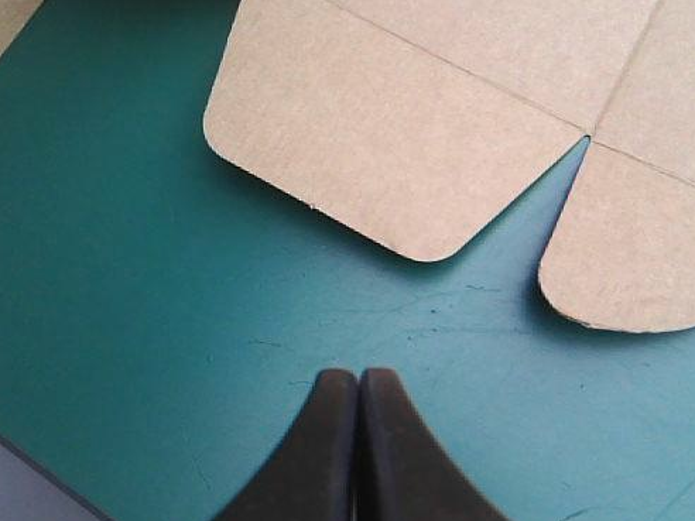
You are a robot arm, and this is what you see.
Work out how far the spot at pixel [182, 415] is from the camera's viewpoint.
0.302 metres.

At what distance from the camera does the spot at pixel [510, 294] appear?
0.304 metres.

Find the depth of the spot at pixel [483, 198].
0.307 metres.

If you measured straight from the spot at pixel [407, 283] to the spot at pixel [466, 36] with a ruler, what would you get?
0.123 metres.

